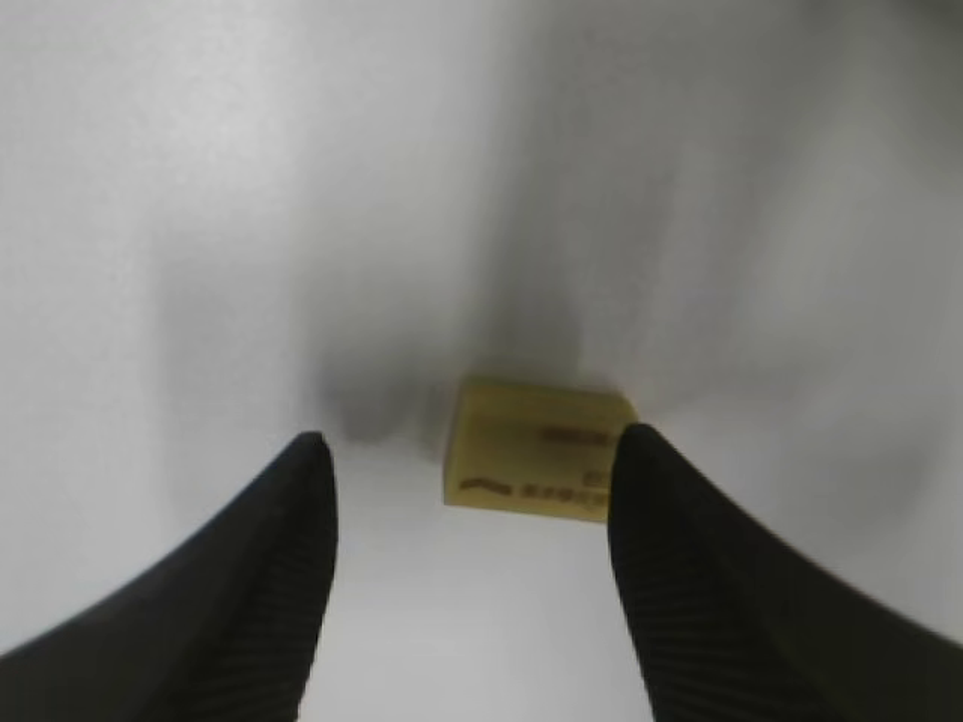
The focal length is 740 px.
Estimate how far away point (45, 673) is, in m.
0.06
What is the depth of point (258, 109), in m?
0.10
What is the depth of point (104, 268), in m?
0.11
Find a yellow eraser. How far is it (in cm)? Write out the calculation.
Location: (533, 447)
Endpoints: (532, 513), (548, 389)
Apparent size = sqrt((548 - 532)^2 + (513 - 389)^2) = 125 px
Actual size: about 2.2 cm
Depth = focal length * actual size / apparent size = 740 * 2.2 / 125 = 13.0 cm
